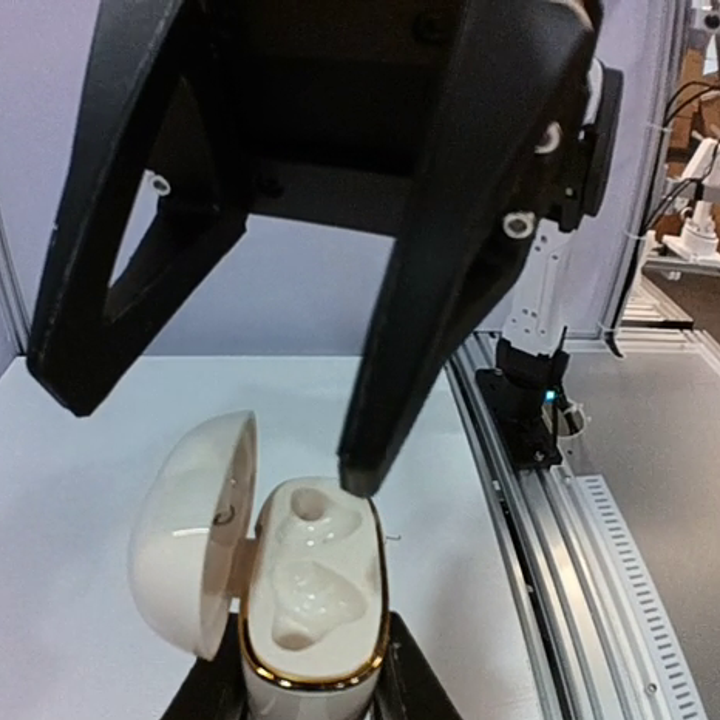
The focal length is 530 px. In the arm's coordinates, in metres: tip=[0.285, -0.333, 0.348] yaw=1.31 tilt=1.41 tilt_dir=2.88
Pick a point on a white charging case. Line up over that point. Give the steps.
White charging case: pixel (309, 594)
Going straight down, the gripper lands at: (309, 635)
Gap right in the picture: about 0.001 m
Gap up in the picture: about -0.006 m, ignoring height (the point only appears above the landing spot because of the viewpoint)
Picture right, in the arm's axes = (cos(yaw), sin(yaw)) = (cos(1.31), sin(1.31)) = (0.258, 0.966)
Picture up, in the arm's axes = (-sin(yaw), cos(yaw)) = (-0.966, 0.258)
Move = gap right * picture right + gap up * picture up = 0.001 * (0.258, 0.966) + (-0.006) * (-0.966, 0.258) = (0.006, -0.001) m
Goal = tip + move = (0.285, -0.333) + (0.006, -0.001) = (0.291, -0.334) m
Distance to move = sqrt(0.006^2 + (-0.001)^2) = 0.006 m
Already lined up (within 0.02 m)? 0.006 < 0.02, so yes
